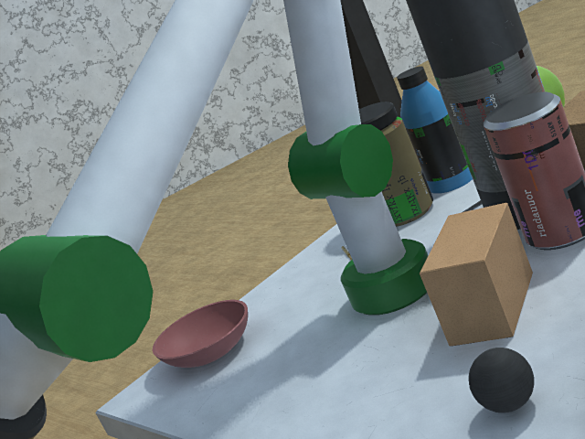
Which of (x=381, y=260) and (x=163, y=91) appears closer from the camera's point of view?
(x=163, y=91)

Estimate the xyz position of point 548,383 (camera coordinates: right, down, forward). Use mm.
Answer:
(174, 111, 656)

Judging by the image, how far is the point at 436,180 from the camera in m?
1.046

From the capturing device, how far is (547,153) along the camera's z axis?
0.790m

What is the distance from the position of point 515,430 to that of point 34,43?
373.2 cm

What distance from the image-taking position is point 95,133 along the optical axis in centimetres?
419.8

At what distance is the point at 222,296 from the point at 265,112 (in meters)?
1.625

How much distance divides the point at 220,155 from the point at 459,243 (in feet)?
12.164

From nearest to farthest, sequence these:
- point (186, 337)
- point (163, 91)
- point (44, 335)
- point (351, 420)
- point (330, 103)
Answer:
point (44, 335), point (163, 91), point (351, 420), point (330, 103), point (186, 337)

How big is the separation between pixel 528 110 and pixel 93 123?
140.47 inches

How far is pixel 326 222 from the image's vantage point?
126.95 inches

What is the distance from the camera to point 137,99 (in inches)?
22.20

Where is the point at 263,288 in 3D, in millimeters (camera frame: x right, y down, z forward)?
(-30, 72, 1012)

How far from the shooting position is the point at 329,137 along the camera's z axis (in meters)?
0.809

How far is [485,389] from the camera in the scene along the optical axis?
2.056 feet

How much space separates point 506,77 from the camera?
0.838 m

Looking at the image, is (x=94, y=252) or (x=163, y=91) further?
(x=163, y=91)
